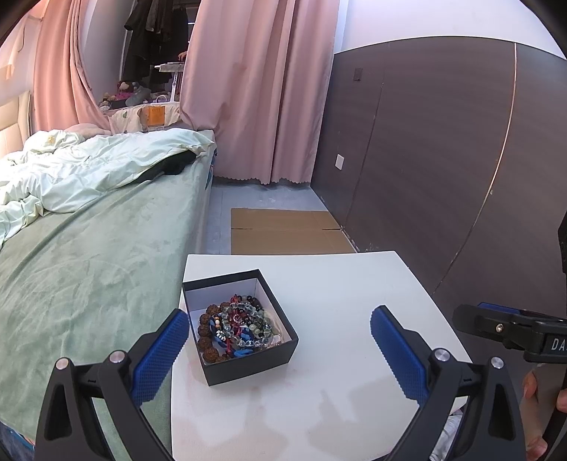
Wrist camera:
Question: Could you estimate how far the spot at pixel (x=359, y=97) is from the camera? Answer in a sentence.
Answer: The spot at pixel (x=359, y=97) sits 118.1 cm from the camera.

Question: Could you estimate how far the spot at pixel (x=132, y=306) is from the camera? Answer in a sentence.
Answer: The spot at pixel (x=132, y=306) sits 27.3 cm from the camera.

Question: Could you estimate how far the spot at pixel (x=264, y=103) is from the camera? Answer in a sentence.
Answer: The spot at pixel (x=264, y=103) sits 145.7 cm from the camera.

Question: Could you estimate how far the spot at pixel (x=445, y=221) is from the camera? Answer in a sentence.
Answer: The spot at pixel (x=445, y=221) sits 67.7 cm from the camera.

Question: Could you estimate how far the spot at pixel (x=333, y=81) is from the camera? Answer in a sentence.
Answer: The spot at pixel (x=333, y=81) sits 146.0 cm from the camera.

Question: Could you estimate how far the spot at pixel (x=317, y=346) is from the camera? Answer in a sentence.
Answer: The spot at pixel (x=317, y=346) sits 27.6 cm from the camera.

